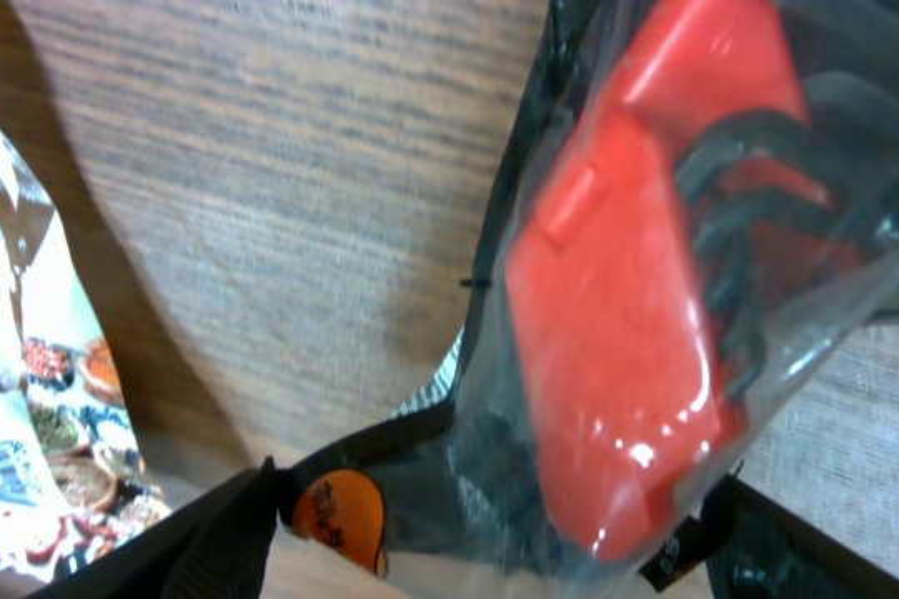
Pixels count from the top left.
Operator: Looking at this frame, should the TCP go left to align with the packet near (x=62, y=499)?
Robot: yes
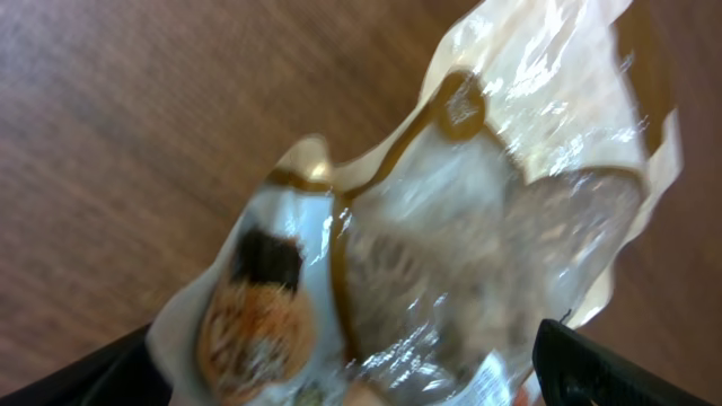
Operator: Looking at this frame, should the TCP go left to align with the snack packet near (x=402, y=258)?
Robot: no
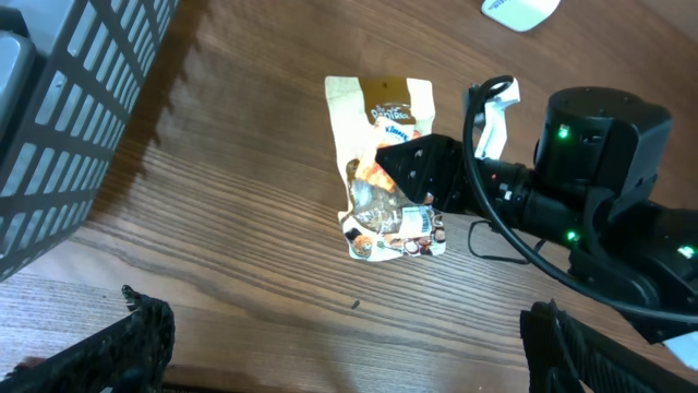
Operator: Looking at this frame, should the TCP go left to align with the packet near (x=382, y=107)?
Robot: no
